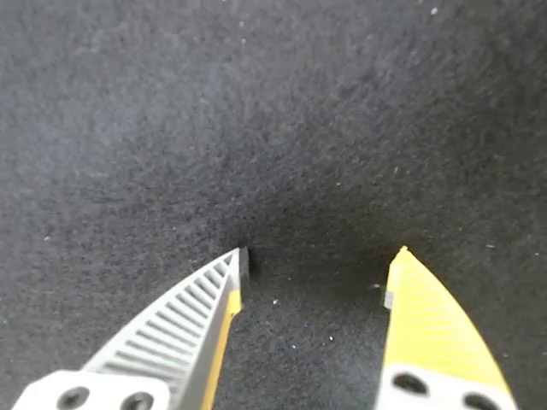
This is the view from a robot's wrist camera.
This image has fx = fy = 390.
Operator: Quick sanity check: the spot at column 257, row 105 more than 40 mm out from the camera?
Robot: Yep
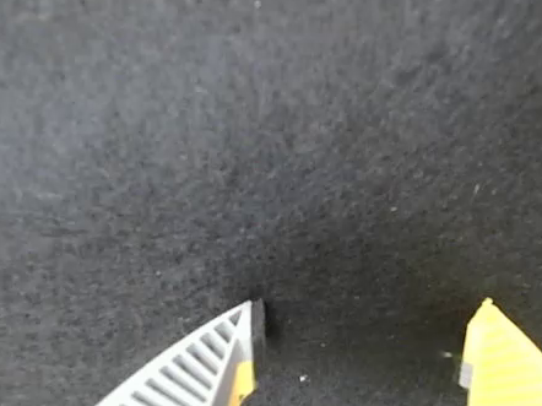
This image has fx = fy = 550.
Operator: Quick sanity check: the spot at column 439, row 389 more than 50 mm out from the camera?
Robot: Yep
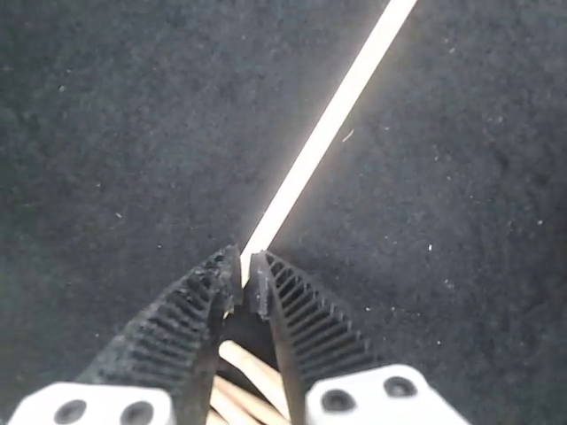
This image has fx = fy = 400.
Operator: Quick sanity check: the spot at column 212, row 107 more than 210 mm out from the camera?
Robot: Nope
